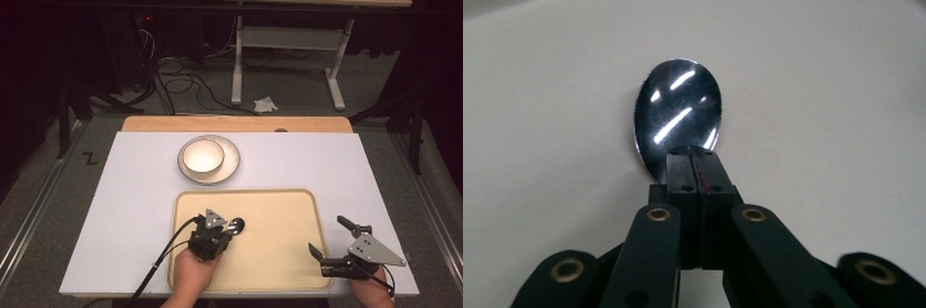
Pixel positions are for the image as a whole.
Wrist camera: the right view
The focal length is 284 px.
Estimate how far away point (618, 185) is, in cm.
11.5
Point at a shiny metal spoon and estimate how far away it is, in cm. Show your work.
Position in the image: (681, 110)
Edges: (636, 141), (716, 85)
Span in pixels = √((716 - 636)² + (141 - 85)²) = 98 px
True span ≈ 3.8 cm
Distance from the camera = focal length × true span / span in pixels = 284 × 3.8 / 98 = 11.0 cm
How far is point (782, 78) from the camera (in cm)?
15.6
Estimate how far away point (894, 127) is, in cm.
15.6
